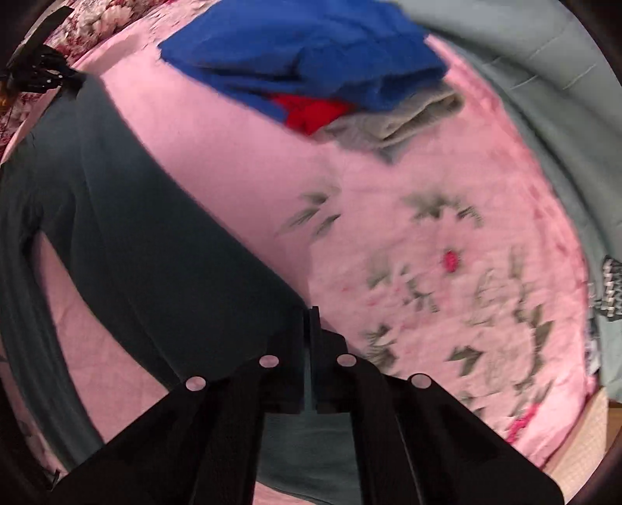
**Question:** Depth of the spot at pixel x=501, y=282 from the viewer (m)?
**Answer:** 0.141 m

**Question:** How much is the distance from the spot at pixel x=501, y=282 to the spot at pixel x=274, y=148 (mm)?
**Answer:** 200 mm

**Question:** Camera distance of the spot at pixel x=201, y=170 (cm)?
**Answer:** 14.4 cm

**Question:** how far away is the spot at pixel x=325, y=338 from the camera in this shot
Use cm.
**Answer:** 9.6 cm

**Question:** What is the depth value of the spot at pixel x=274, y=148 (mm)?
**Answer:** 154 mm

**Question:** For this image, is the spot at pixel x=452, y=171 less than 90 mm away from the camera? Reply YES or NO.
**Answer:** NO

